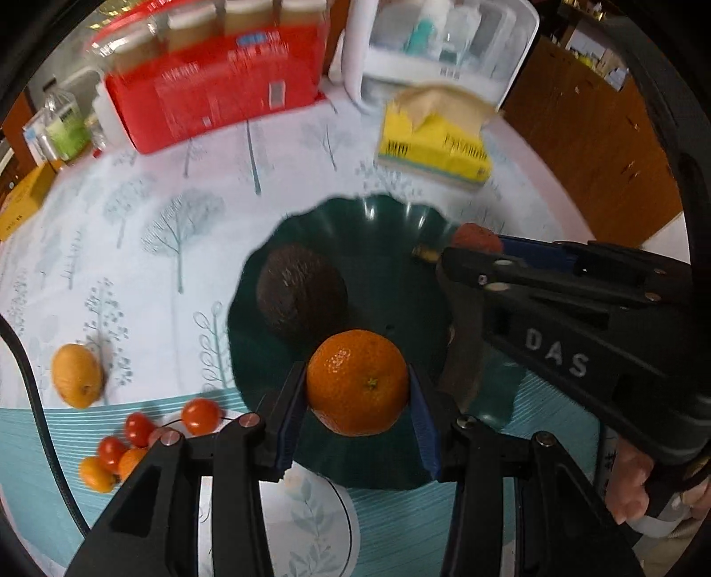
By the rule that equal-sized things look smaller with distance, which of two equal-sized objects at these positions would seem smallest, the avocado near [302, 295] or the orange near [356, 373]?
the avocado
If a robot cleared objects in order of distance from the camera, farthest first, would the orange near [356, 373] be cleared before the avocado near [302, 295]?
no
